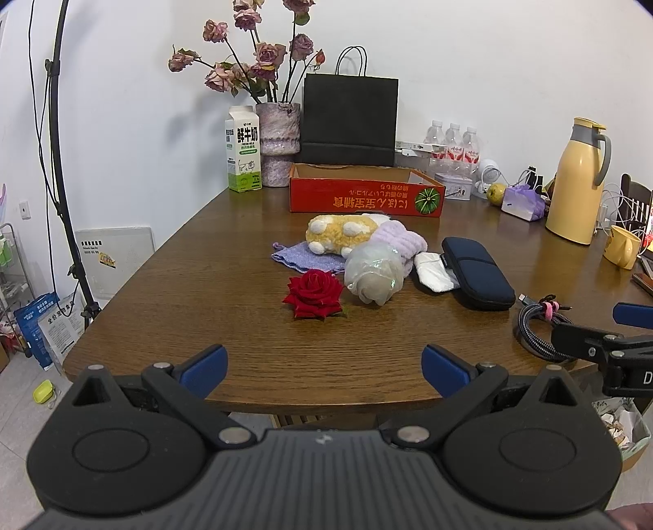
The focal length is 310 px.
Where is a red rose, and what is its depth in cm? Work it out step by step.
Position in the image: (314, 295)
Opposite edges: (289, 293), (339, 294)
Apparent size = √((339 − 289)² + (294 − 293)²) = 50 px
True size ≈ 5.1 cm
Distance = focal length × true size ÷ apparent size = 310 × 5.1 ÷ 50 = 31.6 cm
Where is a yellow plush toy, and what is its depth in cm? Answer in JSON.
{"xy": [329, 234], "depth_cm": 40.0}
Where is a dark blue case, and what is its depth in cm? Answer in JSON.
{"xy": [481, 280], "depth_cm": 32.4}
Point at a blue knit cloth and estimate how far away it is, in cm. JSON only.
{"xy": [298, 256], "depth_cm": 40.4}
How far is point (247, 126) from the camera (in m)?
0.71
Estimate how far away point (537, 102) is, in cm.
77.4
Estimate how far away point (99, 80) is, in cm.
71.0
